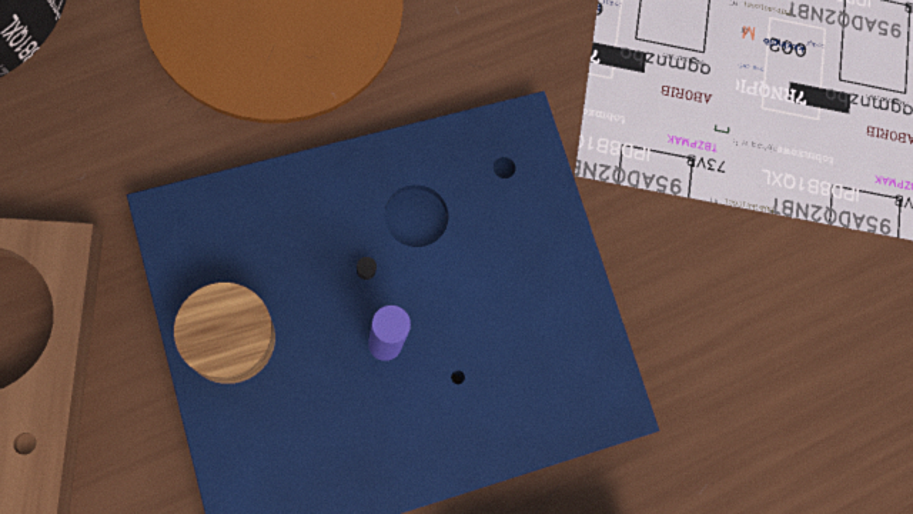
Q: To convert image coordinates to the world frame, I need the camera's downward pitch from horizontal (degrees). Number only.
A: 75
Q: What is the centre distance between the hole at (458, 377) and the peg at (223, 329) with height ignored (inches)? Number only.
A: 3.1
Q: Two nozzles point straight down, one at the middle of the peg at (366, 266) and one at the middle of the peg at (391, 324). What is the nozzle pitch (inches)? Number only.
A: 1.1
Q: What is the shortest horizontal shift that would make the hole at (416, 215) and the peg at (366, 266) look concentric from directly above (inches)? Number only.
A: 1.1
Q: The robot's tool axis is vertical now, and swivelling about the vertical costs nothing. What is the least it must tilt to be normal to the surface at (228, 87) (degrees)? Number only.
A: 0
